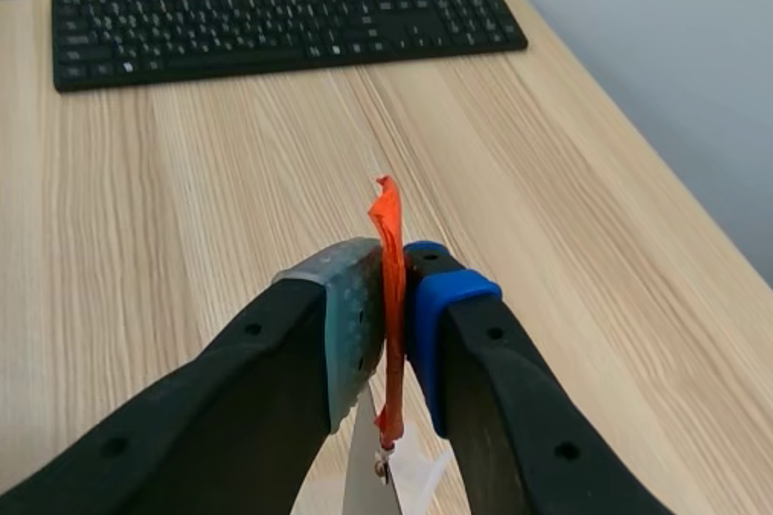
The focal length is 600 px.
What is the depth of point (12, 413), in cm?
31.1
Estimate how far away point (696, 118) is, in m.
0.72
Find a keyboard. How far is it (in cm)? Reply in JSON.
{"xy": [127, 38], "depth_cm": 48.4}
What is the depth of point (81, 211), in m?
0.39
